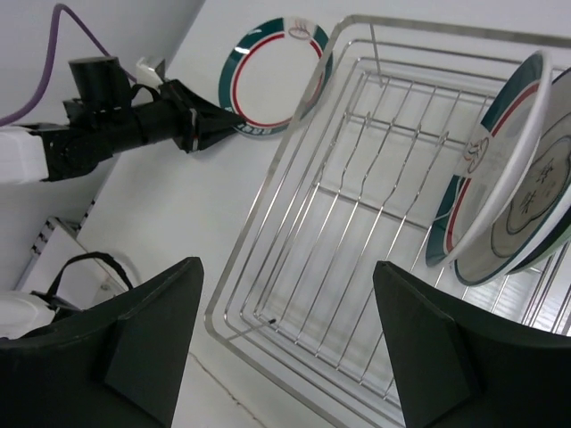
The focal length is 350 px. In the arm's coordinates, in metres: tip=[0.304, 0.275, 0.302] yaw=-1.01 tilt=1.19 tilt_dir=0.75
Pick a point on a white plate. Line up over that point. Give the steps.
White plate: at (540, 202)
Where the gripper would land: (398, 303)
Gap right in the image ≈ 0.133 m
Gap up in the image ≈ 0.065 m
Image right, in the arm's axes = (cos(yaw), sin(yaw)) = (cos(-1.01), sin(-1.01)) = (0.532, -0.847)
Image up, in the arm's axes = (-sin(yaw), cos(yaw)) = (0.847, 0.532)
Move = gap right · image right + gap up · image up = 0.133 · (0.532, -0.847) + 0.065 · (0.847, 0.532) = (0.126, -0.078) m
Target = tip + move = (0.304, 0.275) + (0.126, -0.078) = (0.430, 0.197) m
Length of the move = √(0.126² + (-0.078)²) = 0.148 m
Lined up before moving (within 0.02 m)? 0.148 ≥ 0.02, so no
